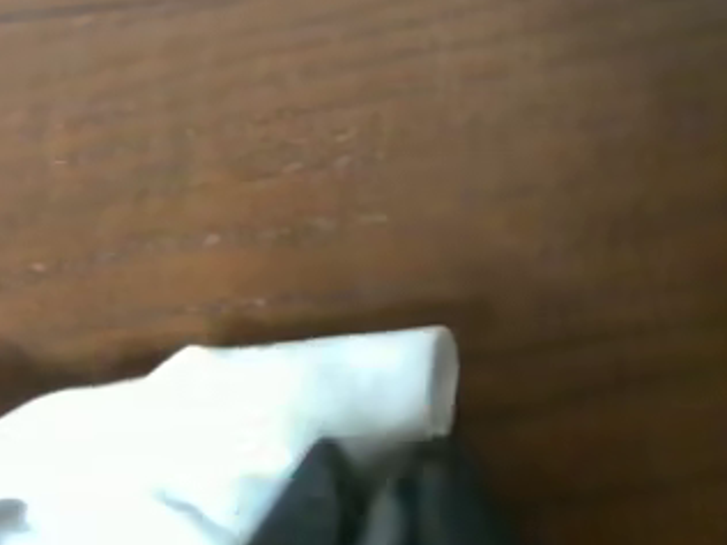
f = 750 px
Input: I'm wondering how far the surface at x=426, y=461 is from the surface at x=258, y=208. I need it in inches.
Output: 2.0 inches.
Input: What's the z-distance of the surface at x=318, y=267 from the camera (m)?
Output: 0.116 metres.
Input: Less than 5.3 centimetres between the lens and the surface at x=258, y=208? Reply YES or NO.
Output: NO.
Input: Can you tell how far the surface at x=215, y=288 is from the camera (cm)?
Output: 11.8 centimetres.
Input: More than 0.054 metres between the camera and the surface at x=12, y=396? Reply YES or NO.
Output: YES.
